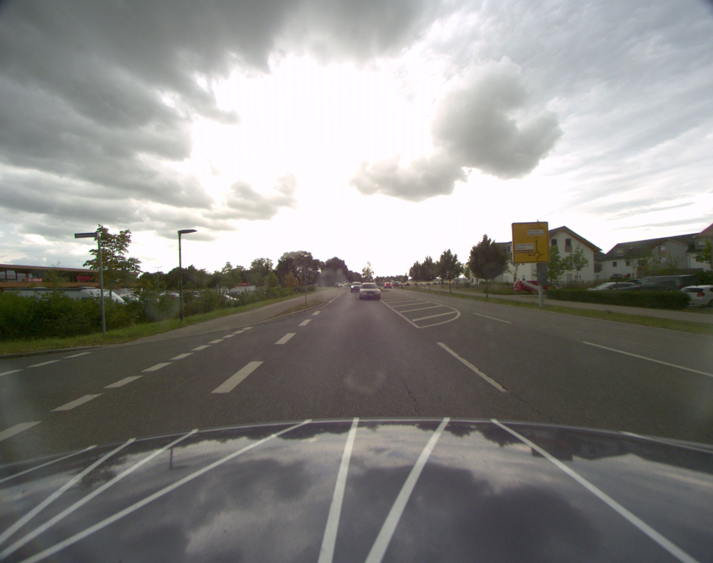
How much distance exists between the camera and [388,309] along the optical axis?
1547 cm

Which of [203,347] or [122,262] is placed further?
[122,262]

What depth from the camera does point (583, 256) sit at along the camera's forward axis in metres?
43.4

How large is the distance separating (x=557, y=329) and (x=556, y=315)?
4746 mm

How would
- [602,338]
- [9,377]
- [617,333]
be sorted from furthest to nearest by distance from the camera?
[617,333] → [602,338] → [9,377]

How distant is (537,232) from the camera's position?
18.3 meters

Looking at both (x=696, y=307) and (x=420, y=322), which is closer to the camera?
(x=420, y=322)

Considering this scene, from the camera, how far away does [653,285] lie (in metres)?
27.2

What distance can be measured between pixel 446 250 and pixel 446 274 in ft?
12.2

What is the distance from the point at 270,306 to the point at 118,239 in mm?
9979

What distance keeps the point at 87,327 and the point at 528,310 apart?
2307 cm

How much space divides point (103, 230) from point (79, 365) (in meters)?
10.7

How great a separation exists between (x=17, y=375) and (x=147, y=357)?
2269mm

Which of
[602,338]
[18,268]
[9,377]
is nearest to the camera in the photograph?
[9,377]

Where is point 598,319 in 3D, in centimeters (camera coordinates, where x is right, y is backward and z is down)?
(1055, -1162, 166)

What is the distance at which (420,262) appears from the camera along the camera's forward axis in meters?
65.6

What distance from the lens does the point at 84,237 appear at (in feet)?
28.5

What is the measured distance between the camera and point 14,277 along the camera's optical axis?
58332 millimetres

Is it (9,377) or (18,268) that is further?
(18,268)

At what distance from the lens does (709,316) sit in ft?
45.3

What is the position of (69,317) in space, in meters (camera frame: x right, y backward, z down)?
(-11.70, -10.93, 1.48)

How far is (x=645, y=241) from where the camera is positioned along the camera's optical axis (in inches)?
2409

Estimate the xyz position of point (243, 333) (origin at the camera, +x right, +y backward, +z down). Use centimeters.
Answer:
(-391, -928, 182)
